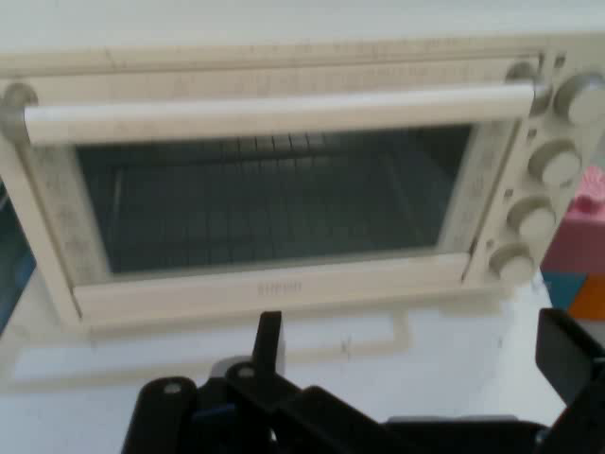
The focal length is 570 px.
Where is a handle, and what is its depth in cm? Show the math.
Pixel: (275, 109)
Edges: (27, 127), (530, 102)
Apparent size = √((530 − 27)² + (127 − 102)²) = 504 px
Physical size ≈ 32.9 cm
Distance from the camera = focal length × physical size / apparent size = 570 × 32.9 / 504 = 37.2 cm
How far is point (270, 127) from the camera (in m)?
0.39
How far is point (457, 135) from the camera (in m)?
0.49
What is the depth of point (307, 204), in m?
0.55
